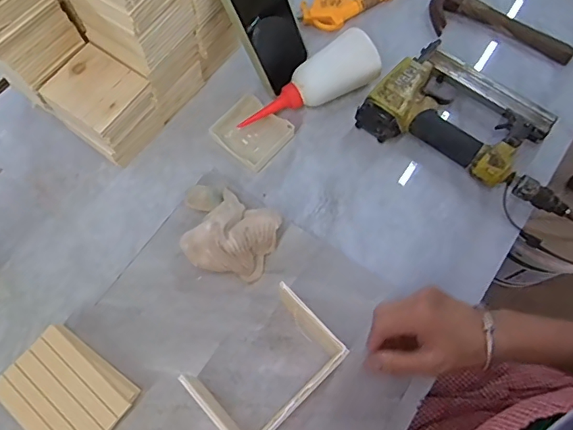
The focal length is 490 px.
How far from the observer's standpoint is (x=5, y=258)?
527 mm

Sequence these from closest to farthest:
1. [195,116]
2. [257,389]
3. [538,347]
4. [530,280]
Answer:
[538,347] → [257,389] → [195,116] → [530,280]

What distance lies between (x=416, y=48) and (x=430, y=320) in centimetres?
36.6

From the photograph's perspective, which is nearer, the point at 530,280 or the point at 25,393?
the point at 25,393

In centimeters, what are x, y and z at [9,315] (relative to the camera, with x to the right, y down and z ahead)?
(-28.4, 10.3, 50.6)

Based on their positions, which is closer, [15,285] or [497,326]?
[497,326]

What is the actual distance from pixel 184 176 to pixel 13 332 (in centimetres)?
23.6

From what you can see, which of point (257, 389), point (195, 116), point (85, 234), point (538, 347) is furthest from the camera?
point (195, 116)

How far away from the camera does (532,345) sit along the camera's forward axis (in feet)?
1.34

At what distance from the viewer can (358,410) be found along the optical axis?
18.32 inches

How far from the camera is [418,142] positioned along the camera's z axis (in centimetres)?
56.0

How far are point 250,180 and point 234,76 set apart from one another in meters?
0.14

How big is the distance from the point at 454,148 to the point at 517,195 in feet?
0.28

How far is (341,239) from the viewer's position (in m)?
0.53

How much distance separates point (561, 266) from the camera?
942 millimetres

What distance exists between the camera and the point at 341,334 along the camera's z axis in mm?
487

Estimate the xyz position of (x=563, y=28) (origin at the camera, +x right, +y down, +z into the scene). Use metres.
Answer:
(0.356, -0.240, 0.619)

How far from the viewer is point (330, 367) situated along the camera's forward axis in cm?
40.8

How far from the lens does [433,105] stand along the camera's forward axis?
553 millimetres

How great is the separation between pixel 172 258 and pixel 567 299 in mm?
1060

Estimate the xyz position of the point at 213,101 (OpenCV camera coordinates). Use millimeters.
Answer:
(-89, -140, 598)

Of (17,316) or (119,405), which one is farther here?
(17,316)

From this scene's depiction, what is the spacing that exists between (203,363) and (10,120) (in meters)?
0.37
